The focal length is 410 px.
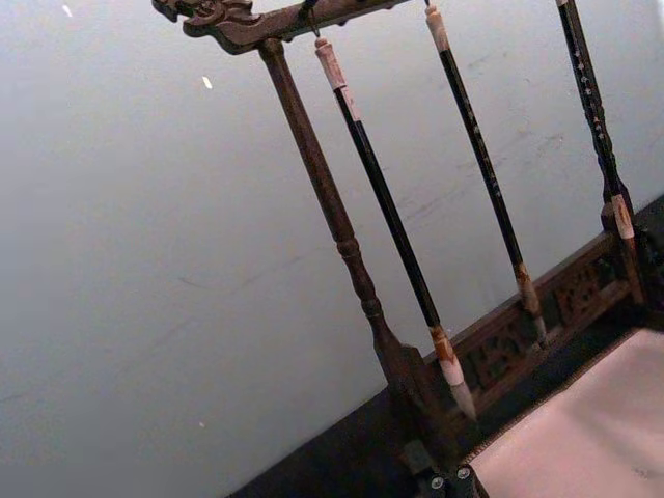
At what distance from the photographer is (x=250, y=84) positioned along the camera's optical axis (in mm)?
352

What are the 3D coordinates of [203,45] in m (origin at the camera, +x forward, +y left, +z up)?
(0.335, 0.107, 0.163)

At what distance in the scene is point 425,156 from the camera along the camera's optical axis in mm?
421

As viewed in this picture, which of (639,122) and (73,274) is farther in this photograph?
(639,122)

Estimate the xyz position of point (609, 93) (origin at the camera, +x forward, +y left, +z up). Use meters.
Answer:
(0.494, -0.337, 0.182)

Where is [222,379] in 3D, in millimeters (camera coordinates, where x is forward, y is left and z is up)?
(382, 104, -128)

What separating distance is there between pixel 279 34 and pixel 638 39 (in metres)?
0.53

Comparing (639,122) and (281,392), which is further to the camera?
(639,122)

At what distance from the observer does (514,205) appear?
46.9 cm

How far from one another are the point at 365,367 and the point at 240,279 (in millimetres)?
165

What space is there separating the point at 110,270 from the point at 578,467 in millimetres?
352

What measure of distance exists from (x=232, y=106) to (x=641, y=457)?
14.28 inches

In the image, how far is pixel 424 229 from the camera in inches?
17.06

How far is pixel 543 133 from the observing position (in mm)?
468

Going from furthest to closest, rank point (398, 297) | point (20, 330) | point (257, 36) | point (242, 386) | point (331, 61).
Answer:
1. point (398, 297)
2. point (242, 386)
3. point (20, 330)
4. point (331, 61)
5. point (257, 36)

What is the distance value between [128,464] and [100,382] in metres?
0.08

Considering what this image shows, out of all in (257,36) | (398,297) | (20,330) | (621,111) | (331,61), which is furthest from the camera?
(621,111)

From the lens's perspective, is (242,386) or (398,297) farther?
(398,297)

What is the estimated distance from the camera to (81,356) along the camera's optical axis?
13.34 inches

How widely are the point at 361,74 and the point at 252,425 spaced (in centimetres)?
35.5

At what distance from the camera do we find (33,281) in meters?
0.32

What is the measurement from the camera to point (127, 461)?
36.3cm

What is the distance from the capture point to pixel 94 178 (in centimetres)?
32.2
